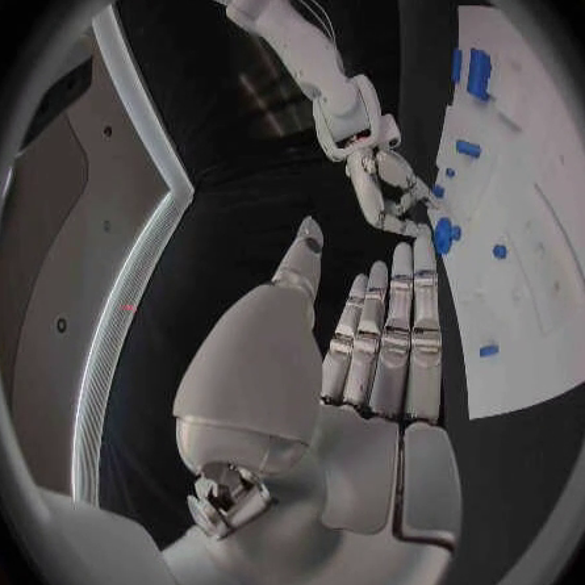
Prompt: In this photo, does the spot at pixel (266,232) lie less than 200 cm from the point the shot was taken from?
Response: Yes

Prompt: In this photo, does the spot at pixel (200,120) lie less than 190 cm from the point the shot was taken from?
Response: Yes

Prompt: In this photo, does the spot at pixel (279,196) lie less than 80 cm from the point the shot was taken from?
Response: No

Prompt: In this photo, does the spot at pixel (195,314) lie less than 200 cm from the point the shot was taken from?
Response: Yes

Prompt: In this photo, does the spot at pixel (339,196) lie less than 40 cm from the point the shot was taken from?
Response: No

Prompt: In this photo, does the spot at pixel (263,246) lie less than 70 cm from the point the shot was taken from?
Response: No

